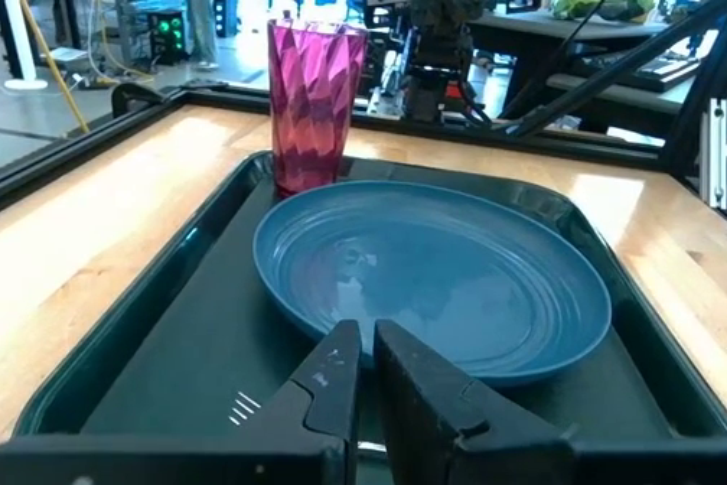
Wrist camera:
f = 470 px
The alignment correction needed for the cup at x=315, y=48 in the gripper frame is 19 millimetres left and 93 millimetres up.
With the gripper as reference, the plate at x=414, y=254 sits to the right.
Along the camera's viewing axis, the plate is 410 millimetres out.
The axial distance from the jaws to the cup is 343 millimetres.
